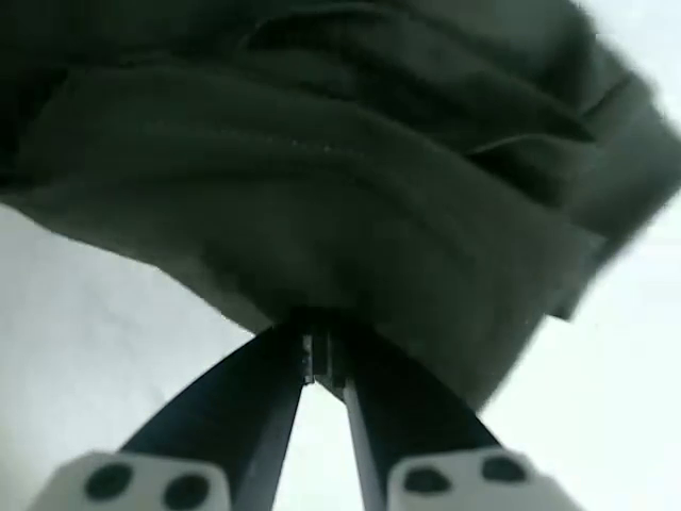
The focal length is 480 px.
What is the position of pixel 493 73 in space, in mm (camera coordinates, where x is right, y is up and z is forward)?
(36, 47, 124)

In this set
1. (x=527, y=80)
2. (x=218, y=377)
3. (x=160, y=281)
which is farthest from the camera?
(x=160, y=281)

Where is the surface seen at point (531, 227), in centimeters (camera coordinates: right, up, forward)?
(5.0, 0.8, 13.5)

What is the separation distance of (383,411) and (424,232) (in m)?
0.061

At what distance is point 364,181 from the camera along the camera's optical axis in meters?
0.135

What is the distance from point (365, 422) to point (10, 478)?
18.3cm

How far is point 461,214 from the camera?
0.136 m

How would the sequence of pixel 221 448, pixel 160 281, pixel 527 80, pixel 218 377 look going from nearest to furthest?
pixel 221 448
pixel 218 377
pixel 527 80
pixel 160 281

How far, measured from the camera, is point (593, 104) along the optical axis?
12.7cm

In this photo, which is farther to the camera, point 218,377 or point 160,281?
point 160,281

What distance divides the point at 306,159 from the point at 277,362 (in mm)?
56

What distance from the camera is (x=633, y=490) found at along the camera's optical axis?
184 mm

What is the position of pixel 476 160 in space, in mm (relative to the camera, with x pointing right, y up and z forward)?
(34, 26, 131)

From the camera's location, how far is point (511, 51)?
12.2 cm

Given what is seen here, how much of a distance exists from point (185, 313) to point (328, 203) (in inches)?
2.46

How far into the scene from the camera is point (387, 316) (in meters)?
0.143

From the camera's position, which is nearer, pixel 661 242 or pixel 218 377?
pixel 218 377

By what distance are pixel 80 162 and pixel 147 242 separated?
27 mm

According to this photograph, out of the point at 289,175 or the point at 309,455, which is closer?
the point at 289,175

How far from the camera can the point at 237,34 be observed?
0.400ft

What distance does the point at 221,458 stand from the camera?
0.261ft

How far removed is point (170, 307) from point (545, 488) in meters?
0.124

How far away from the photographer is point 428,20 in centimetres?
11.7
